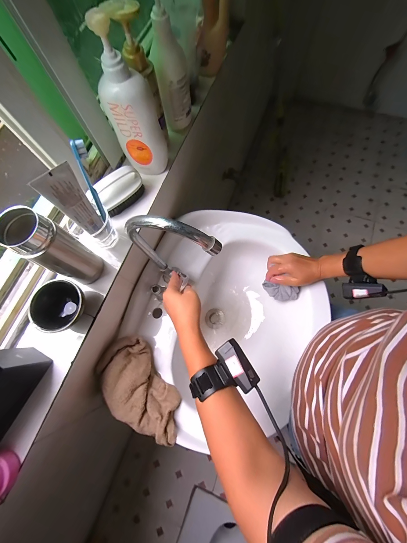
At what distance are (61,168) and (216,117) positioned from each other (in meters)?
1.50

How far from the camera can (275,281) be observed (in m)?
0.54

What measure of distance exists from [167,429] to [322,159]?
1.86m

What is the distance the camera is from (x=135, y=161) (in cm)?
48.0

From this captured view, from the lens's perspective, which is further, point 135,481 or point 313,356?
point 135,481

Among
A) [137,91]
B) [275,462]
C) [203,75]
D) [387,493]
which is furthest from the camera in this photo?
[203,75]

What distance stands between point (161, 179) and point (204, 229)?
0.18 m

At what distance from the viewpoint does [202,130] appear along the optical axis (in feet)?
5.11

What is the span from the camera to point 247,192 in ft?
5.11

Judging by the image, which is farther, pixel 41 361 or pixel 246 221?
pixel 246 221

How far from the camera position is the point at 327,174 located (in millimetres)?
1538

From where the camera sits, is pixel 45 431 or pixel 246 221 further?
pixel 45 431

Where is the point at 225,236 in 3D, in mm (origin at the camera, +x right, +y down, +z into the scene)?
(61, -95, 621)

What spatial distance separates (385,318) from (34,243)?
57.4 cm

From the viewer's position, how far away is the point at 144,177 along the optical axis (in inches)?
19.59

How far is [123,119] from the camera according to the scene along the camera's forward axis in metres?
0.38

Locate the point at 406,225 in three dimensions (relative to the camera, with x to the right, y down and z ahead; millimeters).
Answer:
(1269, -285, 1409)

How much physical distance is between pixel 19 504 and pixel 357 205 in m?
2.24

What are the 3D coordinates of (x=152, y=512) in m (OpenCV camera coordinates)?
(-0.204, 0.968, 0.922)

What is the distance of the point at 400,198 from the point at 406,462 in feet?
6.09

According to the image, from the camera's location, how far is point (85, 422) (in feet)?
3.82

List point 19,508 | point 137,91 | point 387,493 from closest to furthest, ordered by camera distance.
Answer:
point 387,493
point 137,91
point 19,508

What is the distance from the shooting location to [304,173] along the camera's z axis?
1.62 meters
